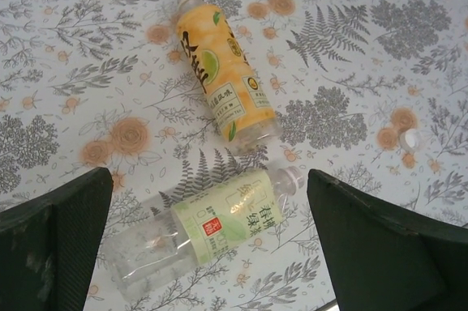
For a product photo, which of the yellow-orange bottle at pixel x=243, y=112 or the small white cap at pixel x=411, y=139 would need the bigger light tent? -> the yellow-orange bottle
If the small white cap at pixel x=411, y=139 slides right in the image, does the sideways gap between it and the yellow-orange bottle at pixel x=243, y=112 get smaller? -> no
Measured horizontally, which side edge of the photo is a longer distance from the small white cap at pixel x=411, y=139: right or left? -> left
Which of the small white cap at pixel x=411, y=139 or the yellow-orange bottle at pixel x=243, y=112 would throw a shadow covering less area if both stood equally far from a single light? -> the small white cap
